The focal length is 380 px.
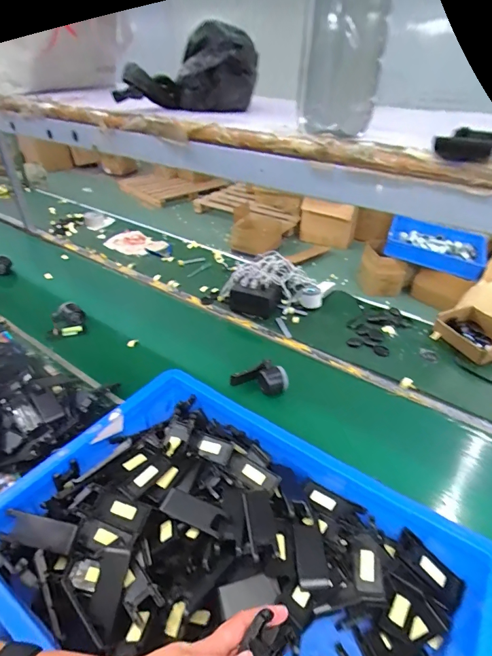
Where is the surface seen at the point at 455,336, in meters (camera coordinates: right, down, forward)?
(0.580, 0.023, 1.046)

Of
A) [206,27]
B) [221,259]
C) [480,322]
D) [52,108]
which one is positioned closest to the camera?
[206,27]

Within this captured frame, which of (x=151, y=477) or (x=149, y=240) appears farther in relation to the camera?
(x=149, y=240)

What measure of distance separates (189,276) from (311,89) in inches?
43.22

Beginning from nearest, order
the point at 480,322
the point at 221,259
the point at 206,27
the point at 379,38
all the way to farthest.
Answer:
the point at 379,38
the point at 206,27
the point at 480,322
the point at 221,259

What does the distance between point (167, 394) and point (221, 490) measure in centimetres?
22.6

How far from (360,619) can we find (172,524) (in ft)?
0.951

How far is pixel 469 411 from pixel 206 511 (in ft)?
2.138

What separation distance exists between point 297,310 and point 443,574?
778 millimetres

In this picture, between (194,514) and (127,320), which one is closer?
(194,514)

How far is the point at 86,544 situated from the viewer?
0.533 meters

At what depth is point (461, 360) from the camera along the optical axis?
3.326 ft

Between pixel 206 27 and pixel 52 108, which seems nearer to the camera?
pixel 206 27

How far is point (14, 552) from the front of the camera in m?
0.503

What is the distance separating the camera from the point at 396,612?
51.1cm

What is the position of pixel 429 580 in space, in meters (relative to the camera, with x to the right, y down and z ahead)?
(0.256, 0.352, 0.528)

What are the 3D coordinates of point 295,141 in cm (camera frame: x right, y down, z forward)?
(4.4, -16.5, 33.5)

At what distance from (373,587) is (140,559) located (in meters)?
0.323

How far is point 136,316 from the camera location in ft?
5.160

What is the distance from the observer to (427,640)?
49.4cm

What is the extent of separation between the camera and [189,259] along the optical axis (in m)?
1.481

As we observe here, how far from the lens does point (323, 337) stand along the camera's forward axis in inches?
43.02

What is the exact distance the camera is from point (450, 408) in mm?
868
